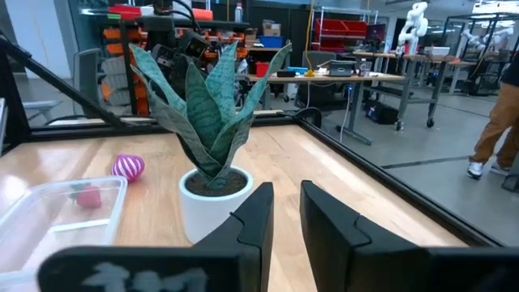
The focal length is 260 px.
The forward offset of the white pot at pixel [206, 210] from the gripper's fingertips along the approach axis is 16.5 centimetres.
The striped ball at pixel [128, 165] lies ahead of the gripper tips, along the gripper axis, by 32.0 centimetres.
The TCP must translate sideways to align with the strawberry at pixel [87, 195], by 27.2 centimetres left.
